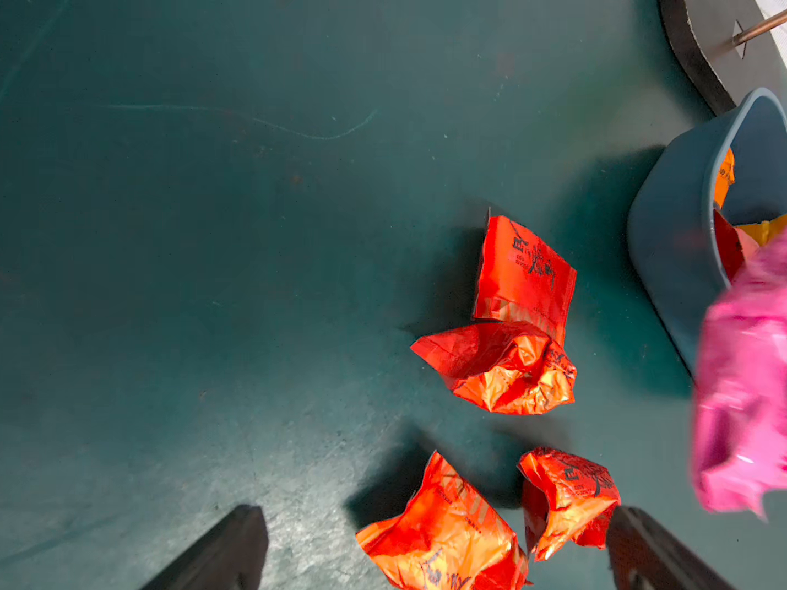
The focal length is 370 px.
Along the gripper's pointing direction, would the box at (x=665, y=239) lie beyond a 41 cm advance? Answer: no
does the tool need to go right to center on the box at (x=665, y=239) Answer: yes
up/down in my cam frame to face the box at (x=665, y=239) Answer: I'd say up.
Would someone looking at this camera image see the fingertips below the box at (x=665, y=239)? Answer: Yes.
